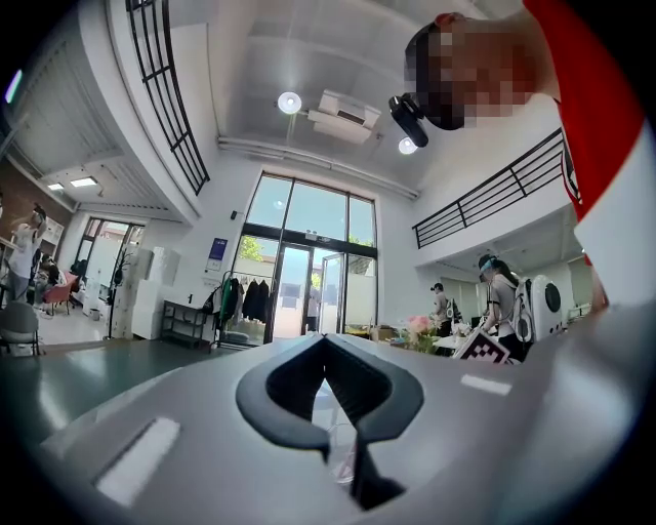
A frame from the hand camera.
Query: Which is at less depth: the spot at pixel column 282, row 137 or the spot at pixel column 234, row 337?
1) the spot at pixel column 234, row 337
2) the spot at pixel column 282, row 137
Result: 1
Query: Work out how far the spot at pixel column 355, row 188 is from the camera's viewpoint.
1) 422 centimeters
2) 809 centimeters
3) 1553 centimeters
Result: 1
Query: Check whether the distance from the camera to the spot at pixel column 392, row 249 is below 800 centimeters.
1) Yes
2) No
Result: 1
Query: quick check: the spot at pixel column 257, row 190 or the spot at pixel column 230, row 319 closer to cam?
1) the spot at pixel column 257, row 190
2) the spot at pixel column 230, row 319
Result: 2
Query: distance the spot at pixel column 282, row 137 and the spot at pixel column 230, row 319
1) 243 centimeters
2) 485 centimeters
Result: 2
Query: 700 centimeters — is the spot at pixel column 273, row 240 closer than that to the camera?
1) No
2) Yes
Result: 2
